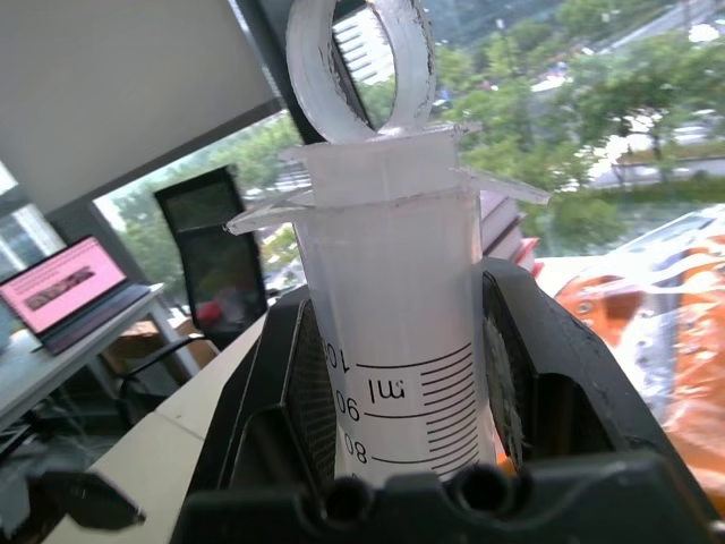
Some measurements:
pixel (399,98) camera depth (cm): 7.6
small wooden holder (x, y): small wooden holder not visible
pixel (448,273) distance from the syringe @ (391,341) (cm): 1.6
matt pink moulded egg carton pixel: not in this picture
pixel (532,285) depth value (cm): 8.1
